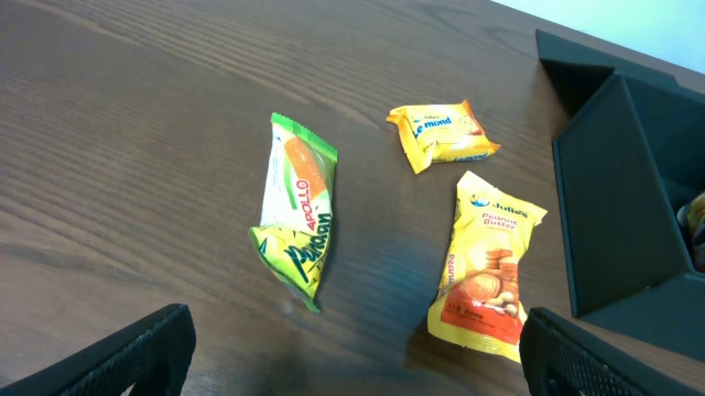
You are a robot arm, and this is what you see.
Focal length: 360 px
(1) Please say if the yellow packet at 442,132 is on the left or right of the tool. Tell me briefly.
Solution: Right for the yellow packet at 442,132.
